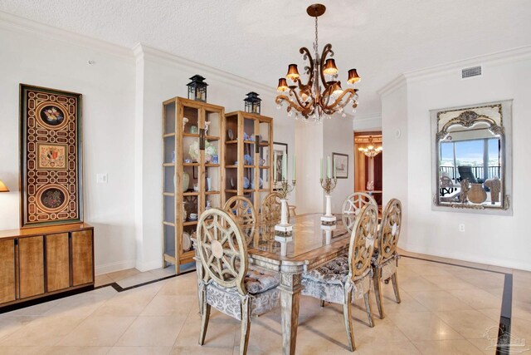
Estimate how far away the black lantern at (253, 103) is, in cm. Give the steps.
Edges: (252, 91), (252, 113)
Real size: about 34.1 cm
Size in pixels = 113 - 91 = 22 px
Focal length: about 290 px
Distance = focal length * real size / size in pixels = 290 * 34.1 / 22 = 449.5 cm
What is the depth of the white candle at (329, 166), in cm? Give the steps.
Edges: (329, 155), (329, 177)
Real size: about 21.1 cm
Size in pixels = 177 - 155 = 22 px
Distance = focal length * real size / size in pixels = 290 * 21.1 / 22 = 278.1 cm
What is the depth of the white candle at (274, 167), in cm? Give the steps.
Edges: (275, 151), (274, 182)
Real size: about 25.9 cm
Size in pixels = sqrt((275 - 274)^2 + (182 - 151)^2) = 31 px
Distance = focal length * real size / size in pixels = 290 * 25.9 / 31 = 242.3 cm
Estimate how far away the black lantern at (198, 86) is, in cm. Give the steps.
Edges: (197, 74), (197, 101)
Real size: about 34.3 cm
Size in pixels = 101 - 74 = 27 px
Distance = focal length * real size / size in pixels = 290 * 34.3 / 27 = 368.4 cm
